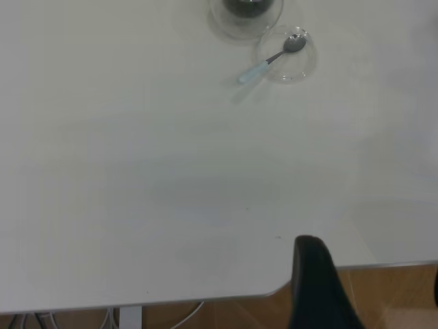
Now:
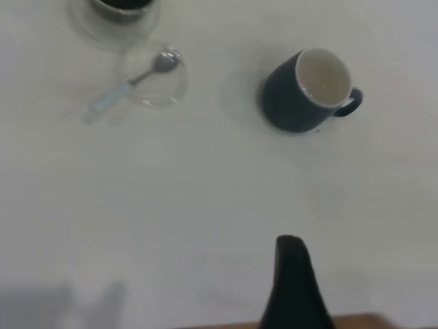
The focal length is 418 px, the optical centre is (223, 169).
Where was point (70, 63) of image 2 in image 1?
[215, 59]
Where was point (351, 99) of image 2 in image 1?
out of view
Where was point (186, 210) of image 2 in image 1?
[334, 164]
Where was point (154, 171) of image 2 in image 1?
[298, 133]
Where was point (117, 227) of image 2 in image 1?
[273, 183]
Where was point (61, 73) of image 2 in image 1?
[210, 68]
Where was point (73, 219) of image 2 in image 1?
[235, 179]
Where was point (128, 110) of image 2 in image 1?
[267, 87]
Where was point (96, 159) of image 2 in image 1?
[247, 129]
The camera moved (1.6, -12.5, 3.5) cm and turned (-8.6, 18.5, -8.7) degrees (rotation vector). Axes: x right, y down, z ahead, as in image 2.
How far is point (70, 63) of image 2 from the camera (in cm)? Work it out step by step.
Match in image 1: (215, 59)
Lens distortion: small
With the camera's turn undone = (215, 59) rotated by (8.6, -18.5, 8.7) degrees = (95, -31)
Shift in y = -31 - 63 = -94 px
Pixels from centre = -31 - 169 = -200 px
Depth = (focal length * move down - pixels from centre * move ahead) / shift = (418 * (-12.5) - (-200) * 3.5) / (-94) = (-5225 - (-700)) / (-94) = -4525 / (-94) = 48.1 cm
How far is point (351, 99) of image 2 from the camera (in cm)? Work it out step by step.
Match in image 1: out of view, so can't triangulate
Estimated depth ~ 58.7 cm
